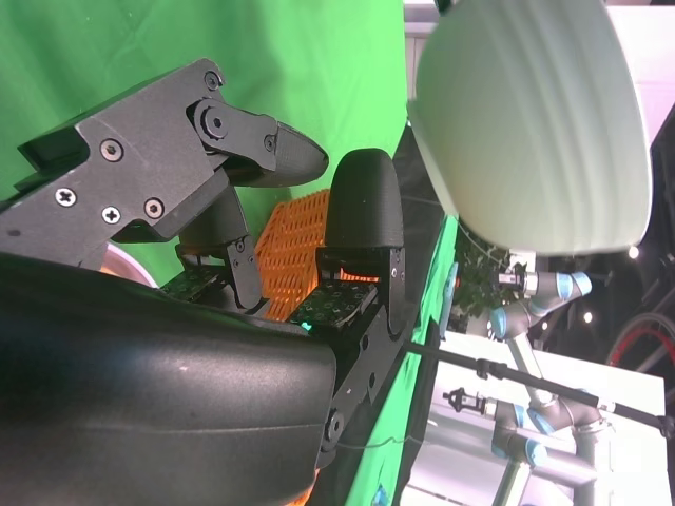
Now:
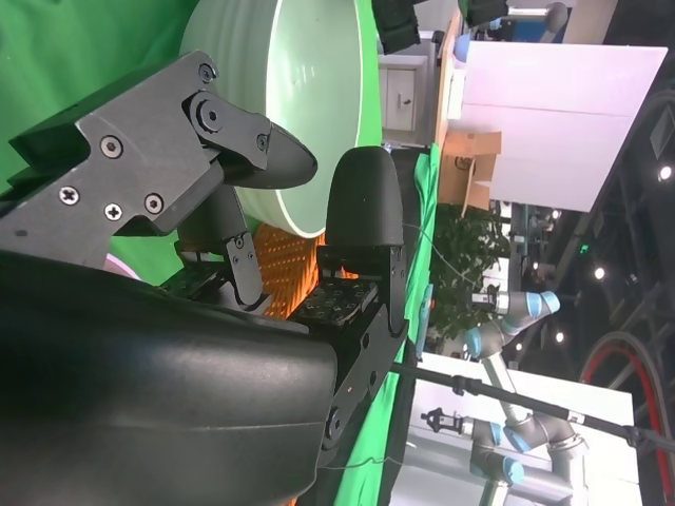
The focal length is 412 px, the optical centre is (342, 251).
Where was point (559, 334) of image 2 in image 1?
[587, 314]
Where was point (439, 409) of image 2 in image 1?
[461, 389]
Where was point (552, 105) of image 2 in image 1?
hidden
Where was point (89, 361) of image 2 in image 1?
on the gripper
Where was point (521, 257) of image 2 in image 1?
hidden
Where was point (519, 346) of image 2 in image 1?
[545, 325]
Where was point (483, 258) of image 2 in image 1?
hidden
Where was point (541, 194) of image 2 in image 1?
hidden
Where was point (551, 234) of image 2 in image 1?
hidden
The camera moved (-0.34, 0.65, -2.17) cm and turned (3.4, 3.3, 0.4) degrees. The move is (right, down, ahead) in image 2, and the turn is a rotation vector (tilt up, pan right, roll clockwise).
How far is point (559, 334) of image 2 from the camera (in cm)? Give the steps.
Same point in image 1: (587, 314)
Lens distortion: small
Without the rotation = (587, 314) rotated by (-3.4, -3.3, -0.4) degrees = (559, 335)
Disparity in y = 335 - 334 = 1 px, too small to triangulate
Estimated depth ≈ 539.7 cm
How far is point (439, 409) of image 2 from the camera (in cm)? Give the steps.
Same point in image 1: (461, 389)
Lens distortion: small
Without the rotation = (461, 389) rotated by (-3.4, -3.3, -0.4) degrees = (439, 414)
Disparity in y = 414 - 409 = 5 px, too small to triangulate
Estimated depth ≈ 149.9 cm
